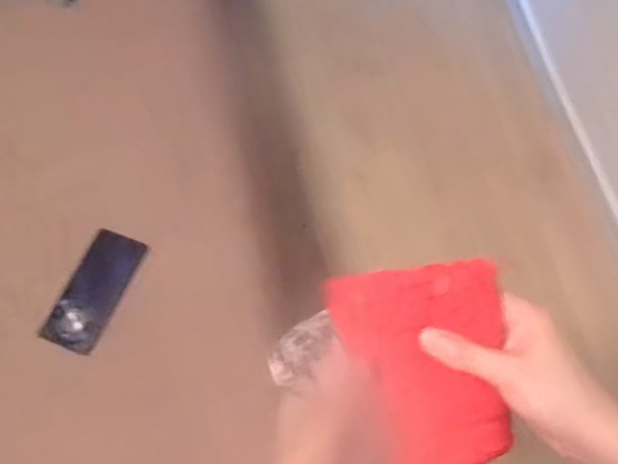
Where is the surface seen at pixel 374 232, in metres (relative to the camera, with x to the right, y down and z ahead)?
(0.148, 0.002, 1.520)

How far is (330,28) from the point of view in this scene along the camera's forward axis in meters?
1.691

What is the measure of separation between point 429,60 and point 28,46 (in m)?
0.854

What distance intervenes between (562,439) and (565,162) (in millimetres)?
1143

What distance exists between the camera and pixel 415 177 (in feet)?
4.937

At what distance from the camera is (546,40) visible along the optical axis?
1.469 meters

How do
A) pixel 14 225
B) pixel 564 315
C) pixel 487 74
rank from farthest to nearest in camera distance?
pixel 487 74 → pixel 564 315 → pixel 14 225

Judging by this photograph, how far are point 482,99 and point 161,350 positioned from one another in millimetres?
907

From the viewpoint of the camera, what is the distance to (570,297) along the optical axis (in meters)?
1.367

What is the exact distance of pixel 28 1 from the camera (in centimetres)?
109.3

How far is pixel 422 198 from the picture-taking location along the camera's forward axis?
4.920 ft

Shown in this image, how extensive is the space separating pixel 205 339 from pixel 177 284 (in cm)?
8.6

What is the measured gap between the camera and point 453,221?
4.827 ft

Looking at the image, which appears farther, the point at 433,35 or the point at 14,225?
the point at 433,35

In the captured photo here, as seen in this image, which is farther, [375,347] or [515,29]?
[515,29]

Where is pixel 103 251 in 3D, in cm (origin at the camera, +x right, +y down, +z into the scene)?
(-27.4, 2.6, 93.4)

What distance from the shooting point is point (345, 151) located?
1547mm

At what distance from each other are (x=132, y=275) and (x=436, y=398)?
25.04 inches

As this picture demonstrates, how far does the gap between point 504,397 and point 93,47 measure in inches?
35.59

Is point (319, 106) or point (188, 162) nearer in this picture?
point (188, 162)

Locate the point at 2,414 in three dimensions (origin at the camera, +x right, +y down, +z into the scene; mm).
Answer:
(-390, 232, 900)

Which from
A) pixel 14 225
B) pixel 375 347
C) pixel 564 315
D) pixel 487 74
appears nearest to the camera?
pixel 375 347

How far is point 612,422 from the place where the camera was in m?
0.371
